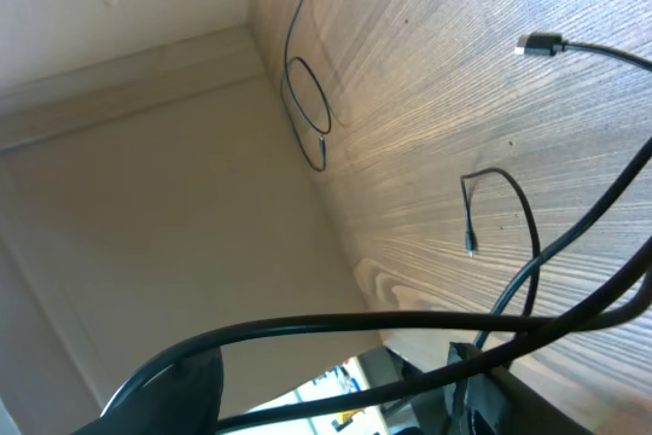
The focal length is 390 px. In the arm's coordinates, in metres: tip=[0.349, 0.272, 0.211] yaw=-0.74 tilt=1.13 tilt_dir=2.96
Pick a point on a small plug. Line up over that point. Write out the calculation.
Small plug: pixel (539, 44)
Going straight down, the gripper lands: right of the image
Gap right in the image ~ -0.125 m
Gap up in the image ~ -0.040 m
Image right, in the arm's axes = (cos(yaw), sin(yaw)) = (cos(-0.74), sin(-0.74)) = (0.738, -0.674)
Image up, in the arm's axes = (-sin(yaw), cos(yaw)) = (0.674, 0.738)
Move = gap right * image right + gap up * image up = -0.125 * (0.738, -0.674) + (-0.040) * (0.674, 0.738) = (-0.119, 0.055) m
Target = tip + move = (0.349, 0.272) + (-0.119, 0.055) = (0.230, 0.327) m
Length of the move = sqrt((-0.119)**2 + 0.055**2) = 0.131 m
Already lined up (within 0.02 m)? 0.131 >= 0.02, so no
